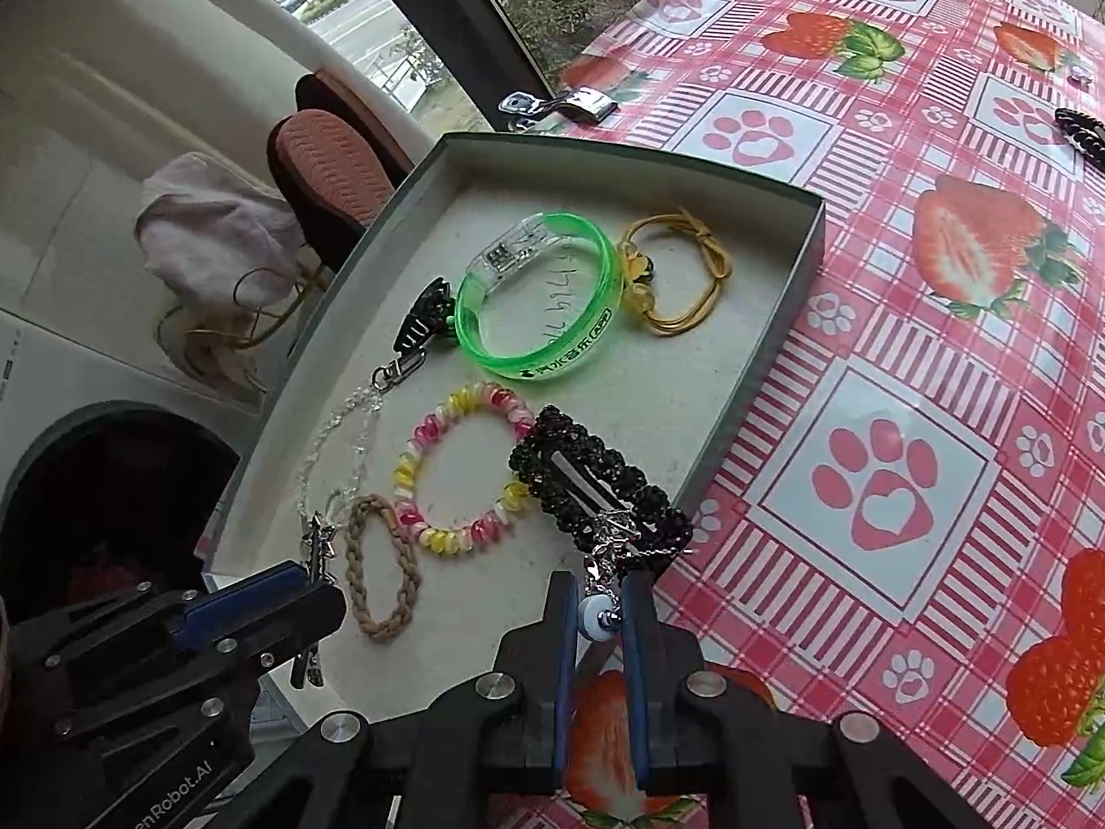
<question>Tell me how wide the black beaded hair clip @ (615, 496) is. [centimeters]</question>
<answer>approx. 2.8 centimeters</answer>
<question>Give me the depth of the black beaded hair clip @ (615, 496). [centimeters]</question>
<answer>approx. 14.8 centimeters</answer>
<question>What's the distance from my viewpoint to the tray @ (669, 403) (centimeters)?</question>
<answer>approx. 18.4 centimeters</answer>
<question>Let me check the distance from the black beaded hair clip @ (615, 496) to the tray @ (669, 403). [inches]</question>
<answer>approx. 2.1 inches</answer>
